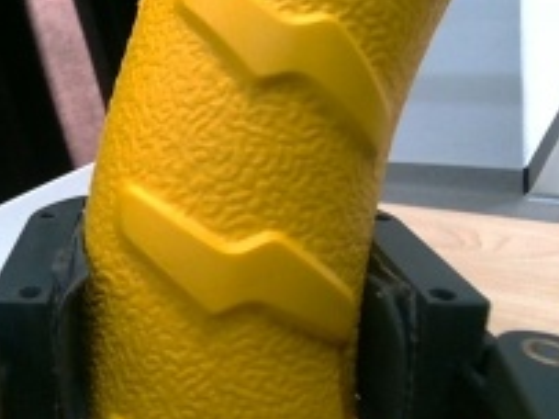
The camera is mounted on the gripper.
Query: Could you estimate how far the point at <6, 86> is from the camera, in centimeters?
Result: 133 cm
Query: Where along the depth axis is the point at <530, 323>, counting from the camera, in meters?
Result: 0.41 m
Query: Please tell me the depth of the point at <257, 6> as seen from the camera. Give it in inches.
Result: 3 in
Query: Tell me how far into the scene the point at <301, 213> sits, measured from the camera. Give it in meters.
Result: 0.07 m
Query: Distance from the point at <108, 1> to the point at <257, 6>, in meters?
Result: 1.48 m
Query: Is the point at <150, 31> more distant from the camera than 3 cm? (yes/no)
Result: yes
